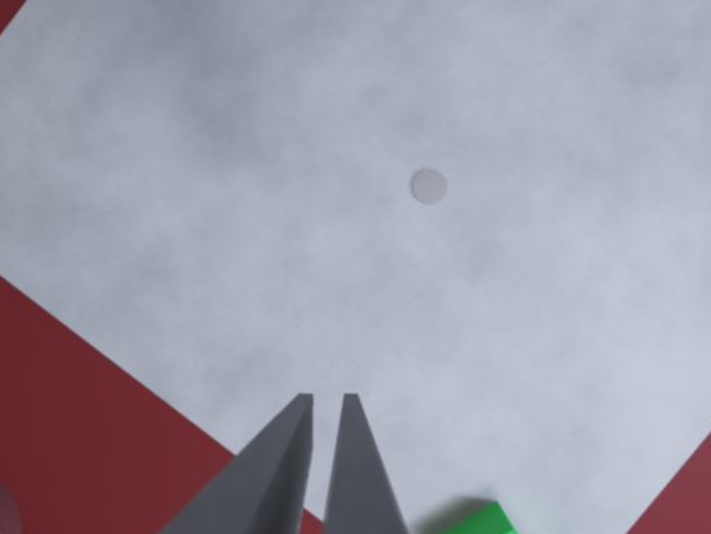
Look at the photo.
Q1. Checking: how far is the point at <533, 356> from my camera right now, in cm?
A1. 32

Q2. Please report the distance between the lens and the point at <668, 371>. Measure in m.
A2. 0.33

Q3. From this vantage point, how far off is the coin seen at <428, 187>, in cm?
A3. 31

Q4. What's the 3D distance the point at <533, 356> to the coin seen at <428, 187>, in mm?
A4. 125

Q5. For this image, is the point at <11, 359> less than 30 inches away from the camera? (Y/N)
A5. Y

